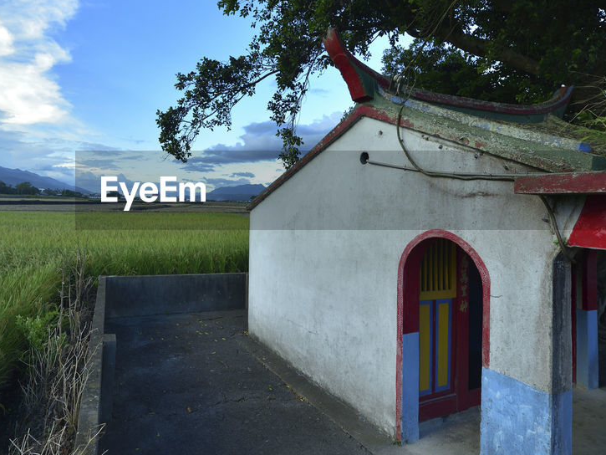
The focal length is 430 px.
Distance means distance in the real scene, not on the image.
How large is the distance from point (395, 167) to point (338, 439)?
9.84ft

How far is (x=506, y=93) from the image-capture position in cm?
1066

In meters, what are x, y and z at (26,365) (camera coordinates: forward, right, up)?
(5.33, -3.67, -1.82)

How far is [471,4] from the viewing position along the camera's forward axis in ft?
30.8

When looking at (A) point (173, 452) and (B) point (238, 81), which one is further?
(B) point (238, 81)

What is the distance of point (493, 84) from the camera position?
1063 cm

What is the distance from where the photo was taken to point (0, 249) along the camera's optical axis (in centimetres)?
1001

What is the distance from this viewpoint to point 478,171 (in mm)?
3898

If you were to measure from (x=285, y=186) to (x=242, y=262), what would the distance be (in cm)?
521

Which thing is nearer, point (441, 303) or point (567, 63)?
point (441, 303)

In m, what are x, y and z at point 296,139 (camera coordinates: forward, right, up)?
(10.52, -0.25, 2.20)

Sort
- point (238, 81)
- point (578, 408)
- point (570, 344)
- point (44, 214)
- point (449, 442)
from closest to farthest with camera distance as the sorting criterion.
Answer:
point (570, 344) < point (449, 442) < point (578, 408) < point (238, 81) < point (44, 214)

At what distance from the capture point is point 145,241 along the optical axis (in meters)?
12.8

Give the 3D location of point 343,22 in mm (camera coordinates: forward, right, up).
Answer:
(9482, 844, 4607)

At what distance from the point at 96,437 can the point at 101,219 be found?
2118 centimetres

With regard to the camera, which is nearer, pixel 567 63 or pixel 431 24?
pixel 567 63

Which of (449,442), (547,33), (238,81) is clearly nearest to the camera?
(449,442)

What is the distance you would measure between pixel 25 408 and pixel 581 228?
545cm

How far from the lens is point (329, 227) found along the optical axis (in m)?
5.96

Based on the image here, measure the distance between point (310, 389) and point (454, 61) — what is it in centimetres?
854

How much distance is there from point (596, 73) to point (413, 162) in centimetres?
473

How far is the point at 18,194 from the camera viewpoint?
2454 inches

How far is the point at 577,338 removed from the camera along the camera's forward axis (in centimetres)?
700
